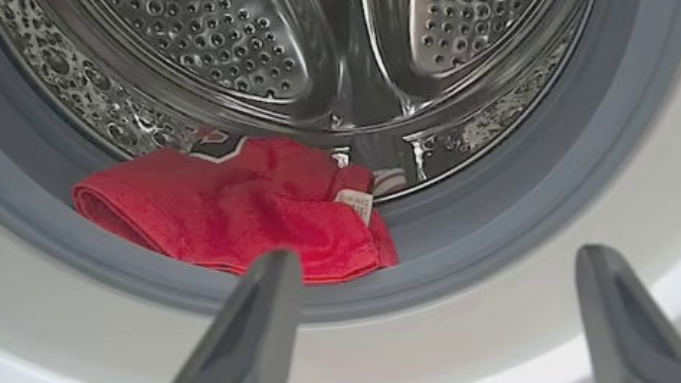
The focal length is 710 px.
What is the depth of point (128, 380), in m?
0.336
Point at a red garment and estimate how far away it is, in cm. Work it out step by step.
Position in the image: (225, 203)
Opposite edges: (81, 182), (383, 222)
Span in the image = √((383 - 81)² + (222 - 182)²) = 305 px
True span ≈ 13.3 cm
Distance from the camera = focal length · true span / span in the image = 710 · 13.3 / 305 = 31.0 cm
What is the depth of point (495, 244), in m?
0.312
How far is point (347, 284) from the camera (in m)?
0.318
